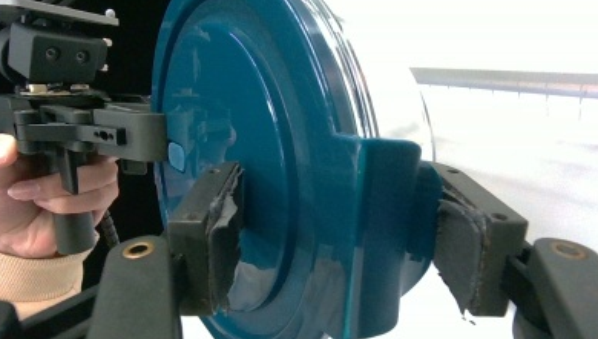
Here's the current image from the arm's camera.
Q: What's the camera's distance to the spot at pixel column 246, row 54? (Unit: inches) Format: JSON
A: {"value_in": 3.7}
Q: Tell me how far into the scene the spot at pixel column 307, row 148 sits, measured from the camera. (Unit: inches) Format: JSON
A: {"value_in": 3.1}
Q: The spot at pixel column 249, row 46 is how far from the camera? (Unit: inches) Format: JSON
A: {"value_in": 3.7}
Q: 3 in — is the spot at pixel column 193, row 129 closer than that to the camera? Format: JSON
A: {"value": false}
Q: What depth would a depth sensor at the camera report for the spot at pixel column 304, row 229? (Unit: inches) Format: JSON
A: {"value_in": 3.3}
